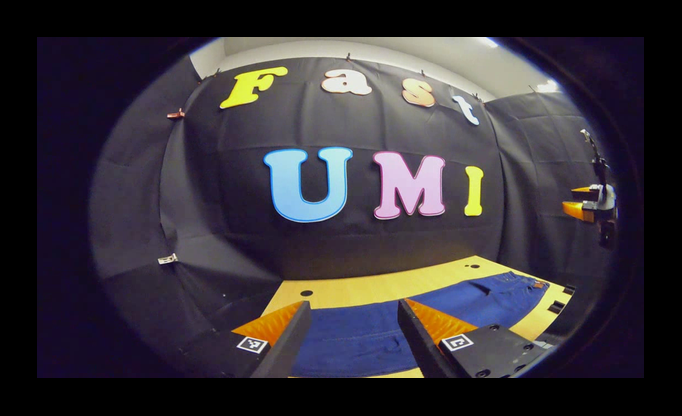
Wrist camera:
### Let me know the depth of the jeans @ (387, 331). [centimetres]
35.2 cm.

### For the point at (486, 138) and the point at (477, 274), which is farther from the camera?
The point at (486, 138).

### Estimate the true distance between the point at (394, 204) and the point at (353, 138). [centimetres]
33.3 cm.

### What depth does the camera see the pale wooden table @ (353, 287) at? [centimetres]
65.5 cm.

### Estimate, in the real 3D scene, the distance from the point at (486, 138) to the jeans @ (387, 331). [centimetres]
120.0 cm.

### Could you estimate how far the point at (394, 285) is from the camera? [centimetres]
63.9 cm.

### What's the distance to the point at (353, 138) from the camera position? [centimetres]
62.7 cm.

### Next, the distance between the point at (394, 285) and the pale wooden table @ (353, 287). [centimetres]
17.4 cm.

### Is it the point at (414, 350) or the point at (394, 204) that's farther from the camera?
The point at (394, 204).

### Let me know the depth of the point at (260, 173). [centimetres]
58.9 cm.

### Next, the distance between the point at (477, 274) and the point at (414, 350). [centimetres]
81.9 cm.

